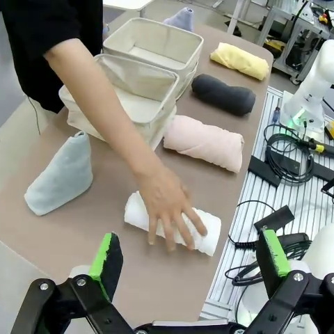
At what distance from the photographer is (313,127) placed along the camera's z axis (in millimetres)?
983

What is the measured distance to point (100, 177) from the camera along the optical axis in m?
0.640

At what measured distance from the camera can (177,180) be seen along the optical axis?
1.647 ft

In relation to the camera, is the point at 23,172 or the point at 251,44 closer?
the point at 23,172

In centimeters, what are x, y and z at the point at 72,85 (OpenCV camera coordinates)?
(-19.1, -16.4, 46.7)

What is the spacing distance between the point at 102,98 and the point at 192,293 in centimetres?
46.3

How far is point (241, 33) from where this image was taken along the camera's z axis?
2721 millimetres

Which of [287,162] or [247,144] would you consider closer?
[247,144]

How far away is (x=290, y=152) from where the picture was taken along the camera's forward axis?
0.933 metres

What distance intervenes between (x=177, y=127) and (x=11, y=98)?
1.931m

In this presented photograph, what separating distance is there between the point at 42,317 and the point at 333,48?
1033mm

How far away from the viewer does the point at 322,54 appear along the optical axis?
75.5cm

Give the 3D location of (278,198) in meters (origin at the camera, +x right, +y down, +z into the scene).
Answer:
(0.395, 0.113, 0.835)

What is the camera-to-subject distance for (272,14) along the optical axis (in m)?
1.851

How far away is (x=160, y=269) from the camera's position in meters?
0.546

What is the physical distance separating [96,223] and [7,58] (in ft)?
8.393

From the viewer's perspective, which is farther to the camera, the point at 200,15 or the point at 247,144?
the point at 200,15

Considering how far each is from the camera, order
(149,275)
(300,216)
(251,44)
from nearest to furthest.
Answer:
(149,275) < (300,216) < (251,44)

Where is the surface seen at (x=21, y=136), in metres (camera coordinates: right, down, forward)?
(-1.118, -0.231, 1.701)

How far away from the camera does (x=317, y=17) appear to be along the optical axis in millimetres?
1788

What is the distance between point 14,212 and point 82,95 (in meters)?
0.357

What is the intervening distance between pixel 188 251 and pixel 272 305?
0.517 meters

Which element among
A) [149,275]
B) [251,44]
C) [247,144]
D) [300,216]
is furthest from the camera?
[251,44]
